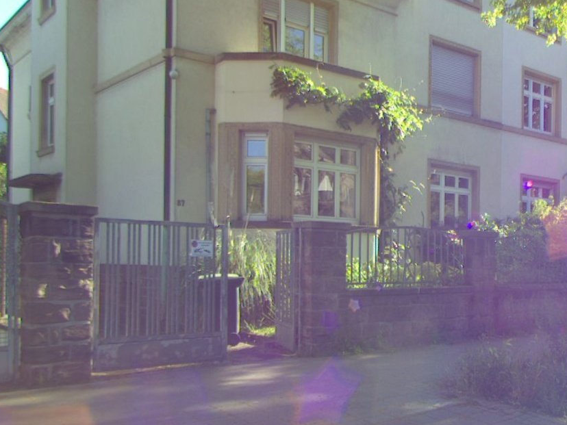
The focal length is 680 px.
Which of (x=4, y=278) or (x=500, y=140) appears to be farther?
(x=500, y=140)

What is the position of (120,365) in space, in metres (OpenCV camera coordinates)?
(-1.79, 1.66, 8.00)

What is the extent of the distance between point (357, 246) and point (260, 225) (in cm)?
227

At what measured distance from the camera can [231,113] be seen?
45.6 feet

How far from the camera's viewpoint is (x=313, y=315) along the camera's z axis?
926 cm

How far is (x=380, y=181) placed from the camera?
1587cm

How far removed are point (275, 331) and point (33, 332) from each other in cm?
404

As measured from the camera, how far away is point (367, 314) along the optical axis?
32.0 feet

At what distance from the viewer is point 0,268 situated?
7381 millimetres

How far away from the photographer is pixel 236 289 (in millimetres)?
10768

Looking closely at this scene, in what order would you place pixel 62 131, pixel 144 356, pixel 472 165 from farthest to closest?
1. pixel 472 165
2. pixel 62 131
3. pixel 144 356

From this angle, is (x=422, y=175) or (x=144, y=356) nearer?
(x=144, y=356)

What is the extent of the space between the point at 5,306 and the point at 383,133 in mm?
10778

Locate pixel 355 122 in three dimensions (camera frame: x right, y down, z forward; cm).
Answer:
(156, -185, 1467)

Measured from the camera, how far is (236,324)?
10750 mm

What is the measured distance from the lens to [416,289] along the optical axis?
404 inches

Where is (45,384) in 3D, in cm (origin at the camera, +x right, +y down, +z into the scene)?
(-236, 169, 731)

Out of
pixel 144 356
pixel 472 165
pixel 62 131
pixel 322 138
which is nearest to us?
pixel 144 356

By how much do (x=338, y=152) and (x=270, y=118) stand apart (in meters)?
1.77

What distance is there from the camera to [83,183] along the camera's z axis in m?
17.2

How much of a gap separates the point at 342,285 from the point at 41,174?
29.9 feet

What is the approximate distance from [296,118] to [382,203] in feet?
12.7

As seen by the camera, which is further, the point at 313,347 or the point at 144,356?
the point at 313,347
